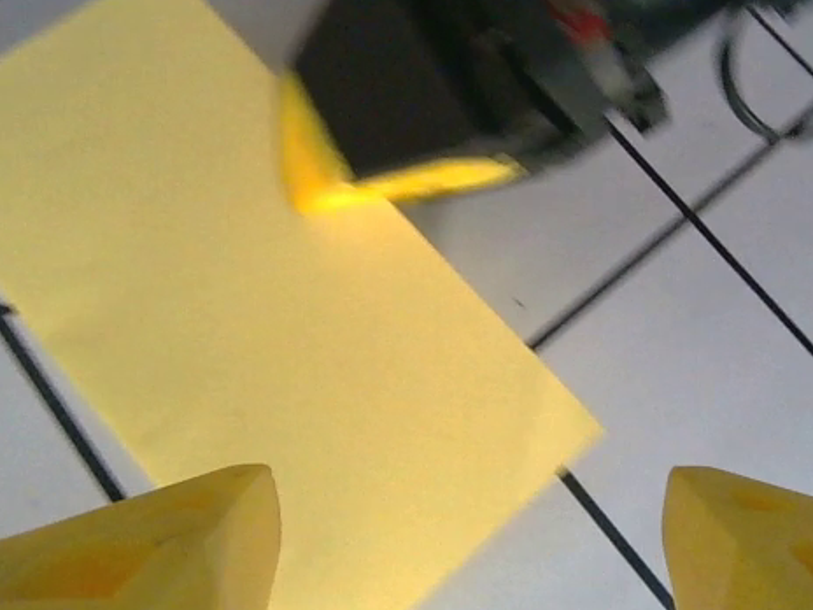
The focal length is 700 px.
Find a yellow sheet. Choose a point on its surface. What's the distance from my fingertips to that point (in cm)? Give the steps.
Where the fingertips would meet: at (469, 500), depth: about 9.4 cm
Yellow sheet: at (235, 330), depth: about 19.9 cm
Forward = object depth - fingertip depth = 19.9 - 9.4 = 10.5 cm
Right of the fingertips: about -6.6 cm
Down from the fingertips: about -1.0 cm
Straight-line distance = sqrt(forward^2 + right^2 + down^2) = sqrt(10.5^2 + (-6.6)^2 + (-1.0)^2) = 12.4 cm
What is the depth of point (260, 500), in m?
0.086
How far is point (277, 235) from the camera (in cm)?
21.2
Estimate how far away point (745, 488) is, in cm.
8.3
